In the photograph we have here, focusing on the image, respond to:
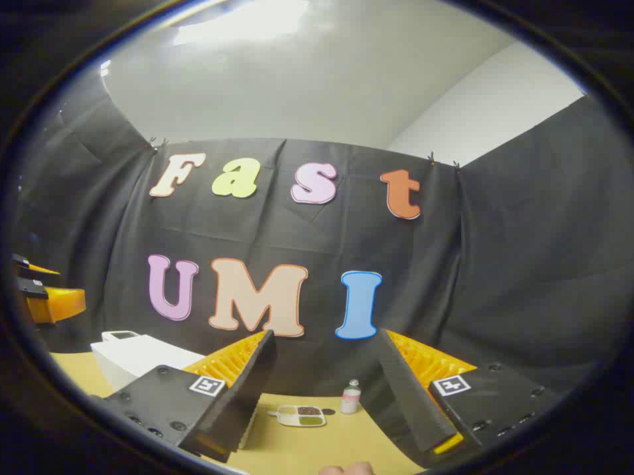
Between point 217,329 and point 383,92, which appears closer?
point 217,329

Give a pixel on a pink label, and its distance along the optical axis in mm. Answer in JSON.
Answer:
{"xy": [351, 397], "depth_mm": 512}

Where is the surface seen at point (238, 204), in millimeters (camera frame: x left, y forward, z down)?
(340, 861, -159)

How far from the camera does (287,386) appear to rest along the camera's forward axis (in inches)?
25.75

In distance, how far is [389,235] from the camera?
0.87m

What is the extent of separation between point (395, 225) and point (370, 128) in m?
2.05

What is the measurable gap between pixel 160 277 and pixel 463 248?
4.388 ft

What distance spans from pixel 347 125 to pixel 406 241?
2.10 metres

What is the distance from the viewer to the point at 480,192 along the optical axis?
0.79 m

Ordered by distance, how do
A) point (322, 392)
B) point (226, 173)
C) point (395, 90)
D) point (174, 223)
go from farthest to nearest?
point (395, 90)
point (226, 173)
point (174, 223)
point (322, 392)

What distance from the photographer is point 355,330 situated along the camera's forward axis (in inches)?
29.26

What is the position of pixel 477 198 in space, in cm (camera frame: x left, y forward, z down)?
(-77.6, 80.9, -22.5)

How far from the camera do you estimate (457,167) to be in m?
1.00

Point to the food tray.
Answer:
(300,415)

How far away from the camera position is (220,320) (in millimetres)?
711

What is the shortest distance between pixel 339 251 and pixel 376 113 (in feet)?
6.96

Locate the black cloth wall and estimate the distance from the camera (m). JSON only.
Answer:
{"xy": [501, 278], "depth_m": 0.564}

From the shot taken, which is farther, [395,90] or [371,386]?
[395,90]

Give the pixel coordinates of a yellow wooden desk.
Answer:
(302,445)

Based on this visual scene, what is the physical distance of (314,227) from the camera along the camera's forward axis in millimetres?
865

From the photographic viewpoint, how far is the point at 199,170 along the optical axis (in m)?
0.87
